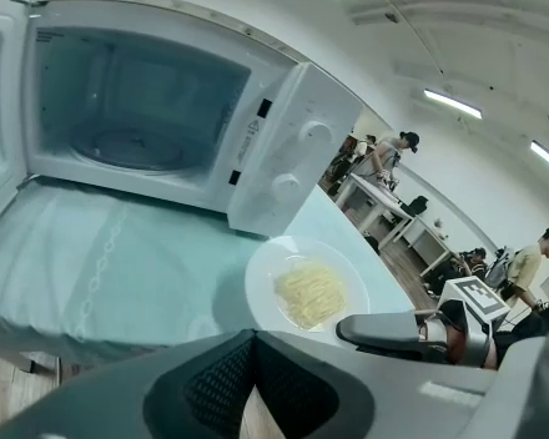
Question: what depth is the point at column 205, row 301 at
Answer: 0.188 m.

Question: depth from camera for the point at column 268, row 176
Answer: 0.248 m.

Question: Give an estimate of the distance between the point at column 268, row 176 and the point at column 409, row 339.
Answer: 0.238 m.

Question: How far away does the point at column 391, row 119 sit from the point where this was shot?
Answer: 4.280 m.

Question: Depth reading at the point at column 409, row 339?
Answer: 0.129 m.

Question: How far into the scene is the point at column 126, row 120, counting from the camera?
Answer: 0.328 m.

